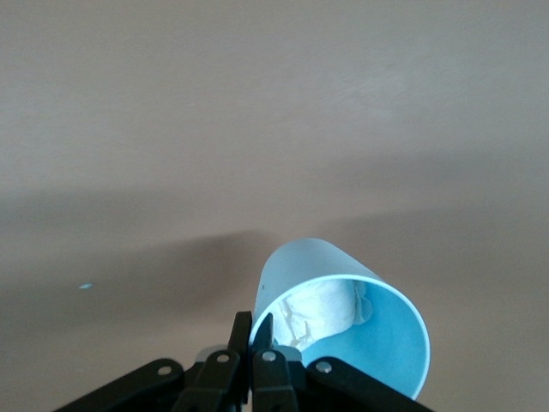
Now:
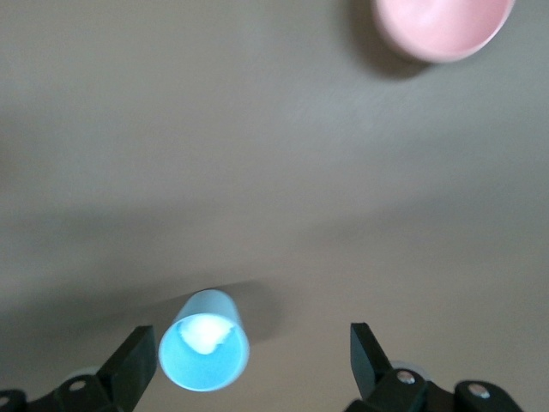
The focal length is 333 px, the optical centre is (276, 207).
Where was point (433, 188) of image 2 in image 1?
[489, 139]
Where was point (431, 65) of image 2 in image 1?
out of view
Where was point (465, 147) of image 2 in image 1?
[534, 93]
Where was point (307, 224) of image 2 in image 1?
[334, 162]
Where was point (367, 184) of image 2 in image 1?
[413, 123]
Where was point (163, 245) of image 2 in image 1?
[147, 165]
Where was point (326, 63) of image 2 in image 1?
out of view
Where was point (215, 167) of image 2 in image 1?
[228, 70]
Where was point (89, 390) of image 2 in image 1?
on the gripper
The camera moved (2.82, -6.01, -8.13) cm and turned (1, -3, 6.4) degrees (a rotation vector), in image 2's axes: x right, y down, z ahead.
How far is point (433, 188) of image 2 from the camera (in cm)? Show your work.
Match in image 1: (489, 139)
Lens distortion: small
Corrected for the turn = (489, 139) rotated by (-1, 3, -6.4) degrees = (504, 118)
Shift in x = 504 - 433 = 71 px
Pixels from centre = 504 - 276 = 228 px
Depth = (focal length * move right - pixels from centre * move ahead) / shift = (333 * 2.82 - 228 * (-8.13)) / 71 = (939.06 - (-1853.64)) / 71 = 2792.7 / 71 = 39.3 cm
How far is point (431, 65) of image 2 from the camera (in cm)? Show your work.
Match in image 1: out of view, so can't triangulate
Depth by eye ~ 36.2 cm
